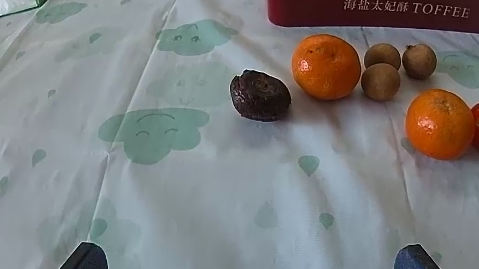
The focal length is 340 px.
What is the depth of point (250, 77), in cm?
19.1
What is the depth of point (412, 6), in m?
0.243
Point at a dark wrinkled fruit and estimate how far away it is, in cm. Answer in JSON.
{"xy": [258, 94], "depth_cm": 18.5}
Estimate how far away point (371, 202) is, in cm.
16.4
